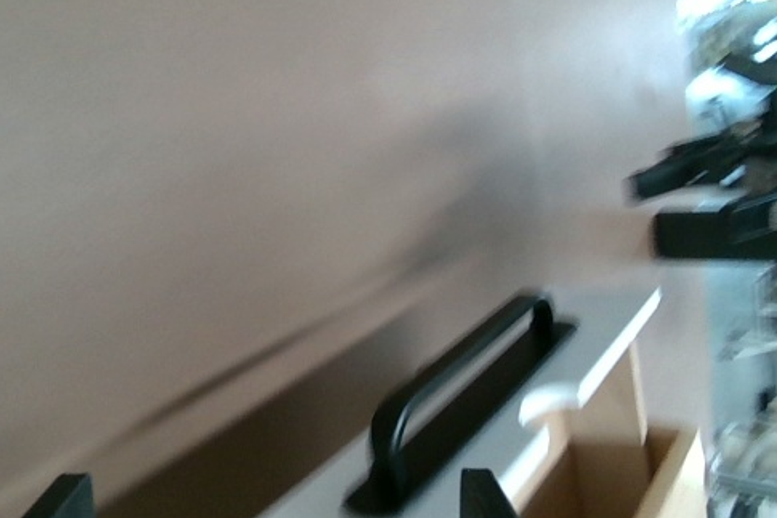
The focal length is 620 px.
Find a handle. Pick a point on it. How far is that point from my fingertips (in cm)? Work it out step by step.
Where the fingertips would meet: pixel (280, 482), depth ~ 16.4 cm
Handle: pixel (401, 469), depth ~ 27.0 cm
Forward = object depth - fingertip depth = 27.0 - 16.4 = 10.6 cm
Right of the fingertips ~ 4.6 cm
Down from the fingertips ~ 3.4 cm
Distance = sqrt(forward**2 + right**2 + down**2) = sqrt(10.6**2 + 4.6**2 + 3.4**2) = 12.0 cm
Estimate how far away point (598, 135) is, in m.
0.861
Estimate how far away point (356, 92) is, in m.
0.476
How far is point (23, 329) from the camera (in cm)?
29.4
